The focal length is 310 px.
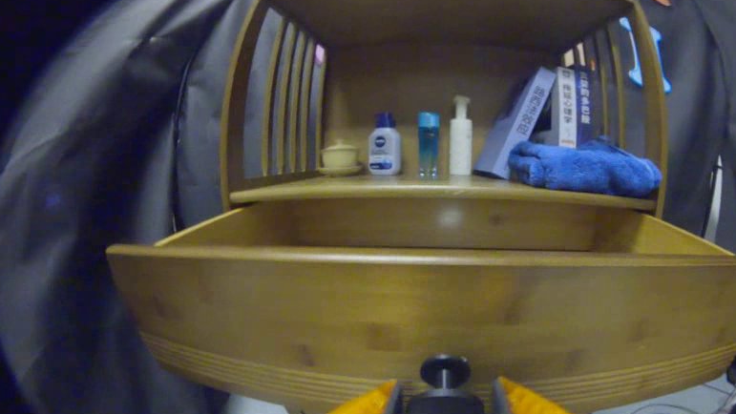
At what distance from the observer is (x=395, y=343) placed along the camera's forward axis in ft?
0.47

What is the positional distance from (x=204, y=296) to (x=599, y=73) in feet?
2.05

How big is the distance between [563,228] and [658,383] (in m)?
0.32

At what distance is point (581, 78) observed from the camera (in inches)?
16.57

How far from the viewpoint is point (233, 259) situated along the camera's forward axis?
0.16 m

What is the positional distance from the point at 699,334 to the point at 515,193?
0.792 feet

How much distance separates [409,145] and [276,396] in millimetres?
591

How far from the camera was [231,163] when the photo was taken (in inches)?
15.08

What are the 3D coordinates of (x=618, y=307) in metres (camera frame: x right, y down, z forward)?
(0.124, 0.054, 0.112)

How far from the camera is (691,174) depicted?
0.54 metres

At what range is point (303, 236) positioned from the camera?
0.49m

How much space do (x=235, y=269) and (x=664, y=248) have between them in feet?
1.20

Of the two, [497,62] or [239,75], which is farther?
[497,62]

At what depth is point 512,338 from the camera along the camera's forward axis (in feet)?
0.42

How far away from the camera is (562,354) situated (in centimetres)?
12.3

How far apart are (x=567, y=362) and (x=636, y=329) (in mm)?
47

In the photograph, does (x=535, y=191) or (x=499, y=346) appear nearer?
(x=499, y=346)

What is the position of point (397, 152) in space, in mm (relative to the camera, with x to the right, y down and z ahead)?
(52, -121, 591)

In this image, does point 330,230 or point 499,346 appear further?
point 330,230

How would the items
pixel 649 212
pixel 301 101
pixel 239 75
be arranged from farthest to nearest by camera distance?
pixel 301 101, pixel 239 75, pixel 649 212

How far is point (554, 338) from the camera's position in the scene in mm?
123

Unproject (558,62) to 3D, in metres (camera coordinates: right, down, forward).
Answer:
(0.396, -0.418, 0.559)

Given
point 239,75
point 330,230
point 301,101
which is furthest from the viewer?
point 301,101
